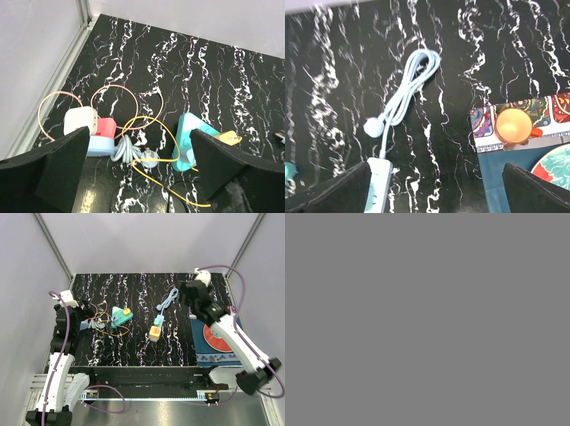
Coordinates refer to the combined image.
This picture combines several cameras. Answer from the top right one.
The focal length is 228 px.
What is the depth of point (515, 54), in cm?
48.4
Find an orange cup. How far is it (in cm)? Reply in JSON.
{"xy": [512, 126], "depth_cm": 39.0}
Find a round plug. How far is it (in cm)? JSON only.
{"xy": [374, 126], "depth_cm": 43.3}
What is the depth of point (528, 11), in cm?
50.7
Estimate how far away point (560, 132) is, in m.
0.437
